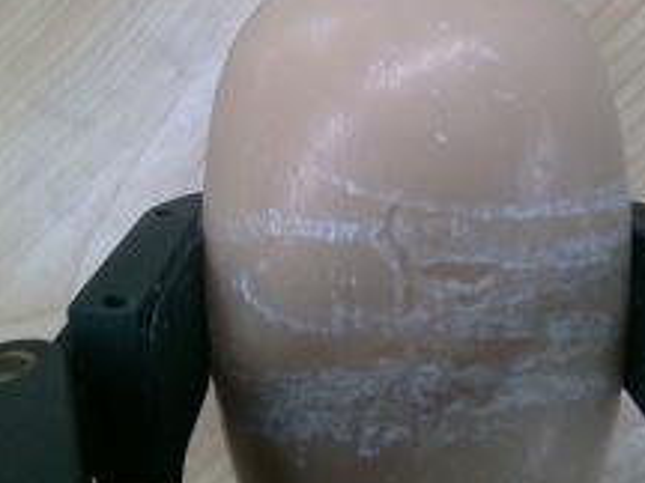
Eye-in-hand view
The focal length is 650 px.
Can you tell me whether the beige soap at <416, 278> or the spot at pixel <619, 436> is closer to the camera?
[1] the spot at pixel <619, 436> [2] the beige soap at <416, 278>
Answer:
2
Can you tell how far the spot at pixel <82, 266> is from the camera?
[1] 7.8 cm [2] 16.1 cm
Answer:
2
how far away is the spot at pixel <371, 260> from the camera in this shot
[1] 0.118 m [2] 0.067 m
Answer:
2
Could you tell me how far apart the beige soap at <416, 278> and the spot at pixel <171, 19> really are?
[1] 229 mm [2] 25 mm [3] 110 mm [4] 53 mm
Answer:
3
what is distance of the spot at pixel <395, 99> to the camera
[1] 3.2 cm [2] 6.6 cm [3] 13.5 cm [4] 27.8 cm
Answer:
2
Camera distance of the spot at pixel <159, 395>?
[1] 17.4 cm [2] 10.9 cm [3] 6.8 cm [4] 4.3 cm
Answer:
3
